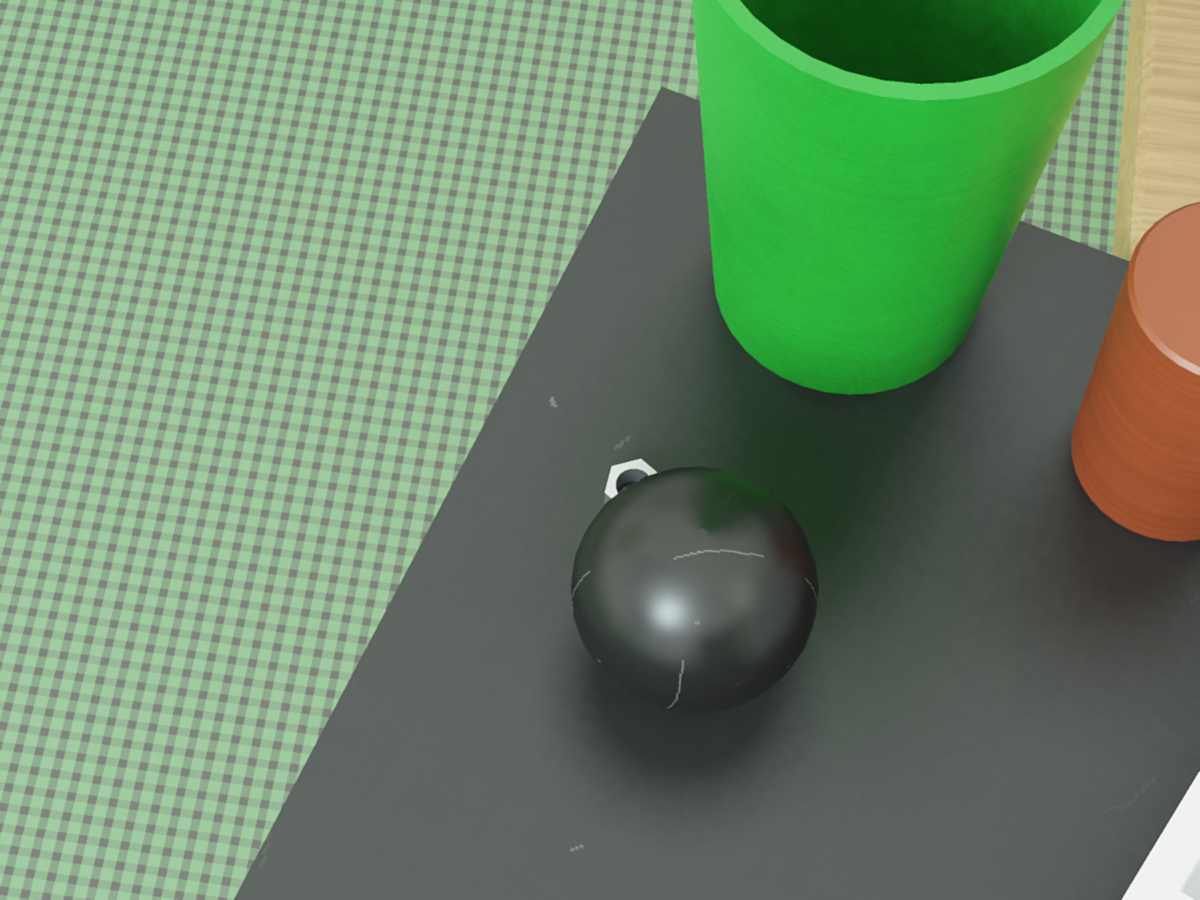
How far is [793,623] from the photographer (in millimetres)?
497

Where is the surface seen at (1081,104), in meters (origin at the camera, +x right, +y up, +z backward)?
(0.216, 0.155, -1.323)

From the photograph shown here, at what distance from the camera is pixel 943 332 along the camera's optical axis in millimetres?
540

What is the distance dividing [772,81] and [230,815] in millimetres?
740

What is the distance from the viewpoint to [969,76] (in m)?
0.538

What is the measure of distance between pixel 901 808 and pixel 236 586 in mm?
714

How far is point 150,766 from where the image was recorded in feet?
3.814

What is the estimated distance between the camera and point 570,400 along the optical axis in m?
0.552

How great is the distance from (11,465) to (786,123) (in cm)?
80.4

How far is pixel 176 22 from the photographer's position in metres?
1.333

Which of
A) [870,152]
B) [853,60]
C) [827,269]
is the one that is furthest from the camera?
[853,60]

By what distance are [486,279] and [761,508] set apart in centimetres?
78.2

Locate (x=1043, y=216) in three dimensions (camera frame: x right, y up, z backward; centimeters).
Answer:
(19.5, 10.2, -129.4)

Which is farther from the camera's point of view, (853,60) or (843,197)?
(853,60)

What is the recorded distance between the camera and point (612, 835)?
51.1cm

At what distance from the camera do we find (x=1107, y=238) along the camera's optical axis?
1.289 meters

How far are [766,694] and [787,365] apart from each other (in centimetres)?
6.5

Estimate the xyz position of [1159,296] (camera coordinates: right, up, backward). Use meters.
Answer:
(0.094, 0.026, -0.495)

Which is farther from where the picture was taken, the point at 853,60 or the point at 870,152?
the point at 853,60

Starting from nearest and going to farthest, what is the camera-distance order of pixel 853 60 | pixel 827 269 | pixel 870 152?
1. pixel 870 152
2. pixel 827 269
3. pixel 853 60

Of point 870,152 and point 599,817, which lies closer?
point 870,152

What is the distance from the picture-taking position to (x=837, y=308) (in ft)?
1.709

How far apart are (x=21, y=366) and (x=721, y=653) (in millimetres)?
804
